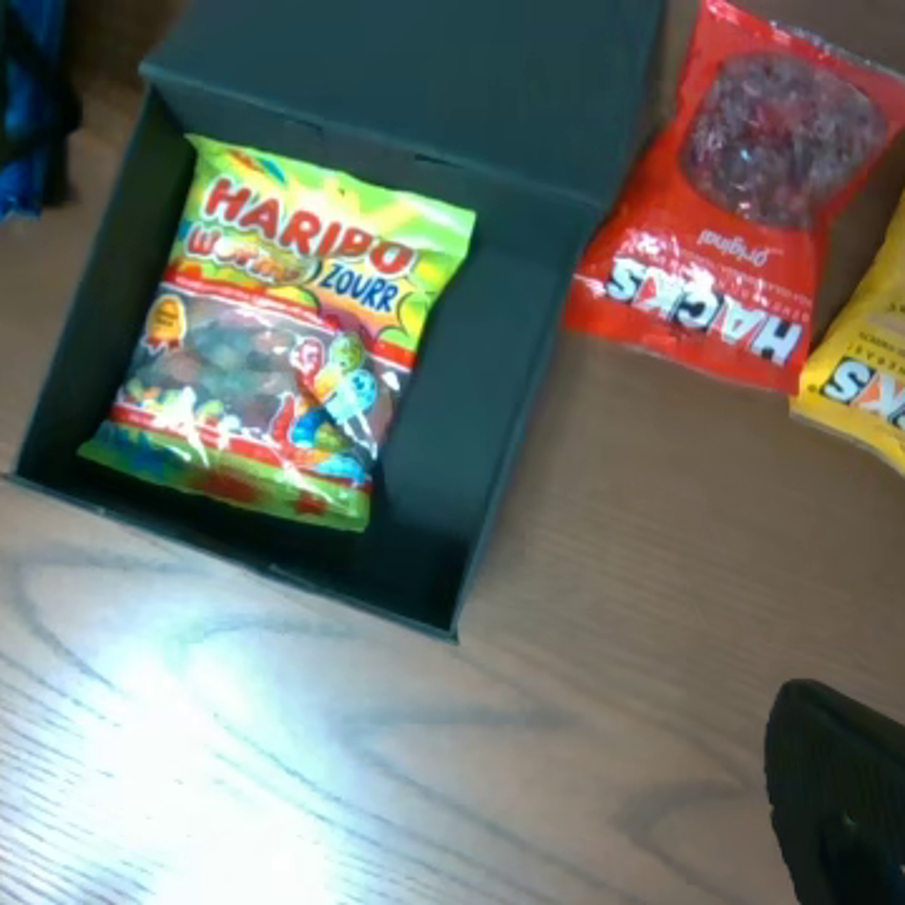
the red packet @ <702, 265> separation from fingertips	13.2 inches
